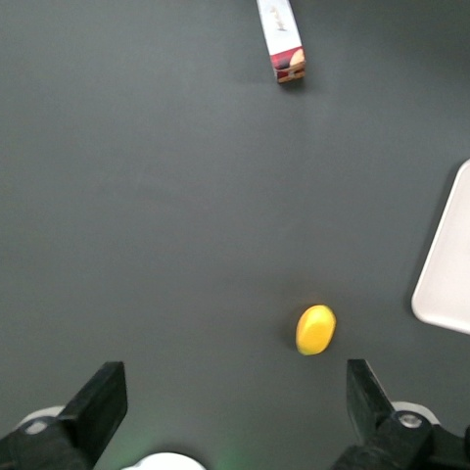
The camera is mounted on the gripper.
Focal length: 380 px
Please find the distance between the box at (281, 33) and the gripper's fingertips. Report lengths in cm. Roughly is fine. Approximately 40cm
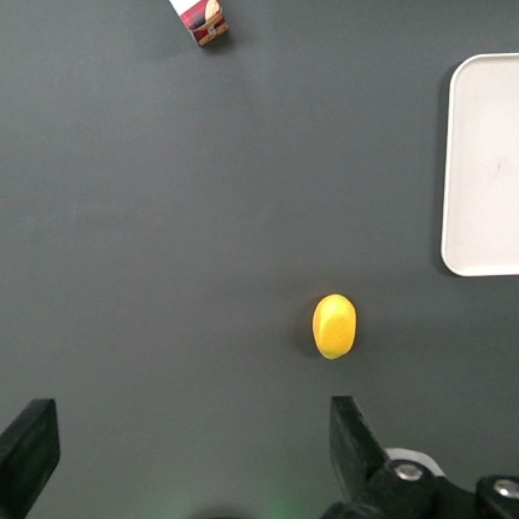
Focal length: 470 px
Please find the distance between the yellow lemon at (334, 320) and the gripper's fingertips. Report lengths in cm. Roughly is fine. Approximately 43cm
